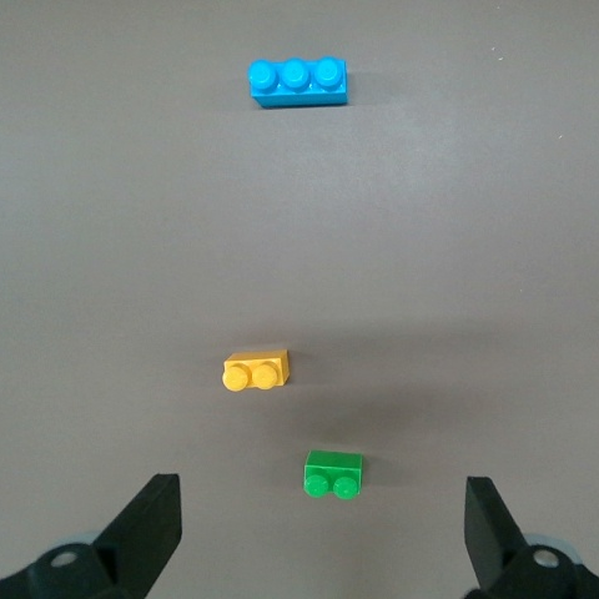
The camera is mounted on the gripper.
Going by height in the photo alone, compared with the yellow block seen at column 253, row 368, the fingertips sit lower.
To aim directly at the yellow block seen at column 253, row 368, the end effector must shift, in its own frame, down.
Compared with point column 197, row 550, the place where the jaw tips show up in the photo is higher.
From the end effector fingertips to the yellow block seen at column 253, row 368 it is 37.0 cm.
